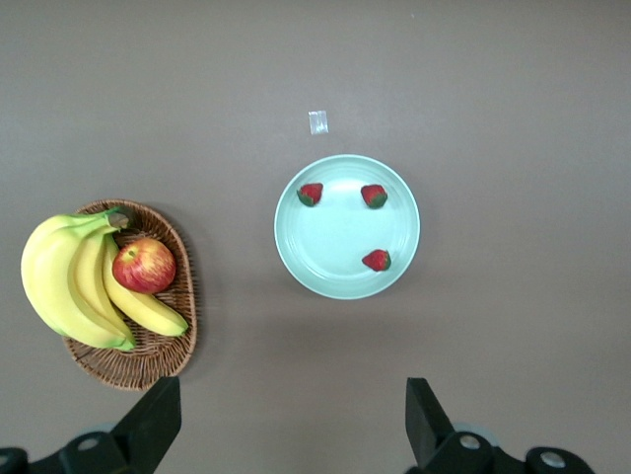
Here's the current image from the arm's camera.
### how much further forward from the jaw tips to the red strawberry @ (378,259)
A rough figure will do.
36 centimeters from the fingertips.

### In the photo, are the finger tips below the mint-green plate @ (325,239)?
Yes.

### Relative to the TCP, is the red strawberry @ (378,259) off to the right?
yes

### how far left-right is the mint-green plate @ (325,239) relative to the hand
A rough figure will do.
Maybe 2 centimeters right.

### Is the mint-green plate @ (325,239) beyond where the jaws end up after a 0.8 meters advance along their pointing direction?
no

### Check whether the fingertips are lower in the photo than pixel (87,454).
No.

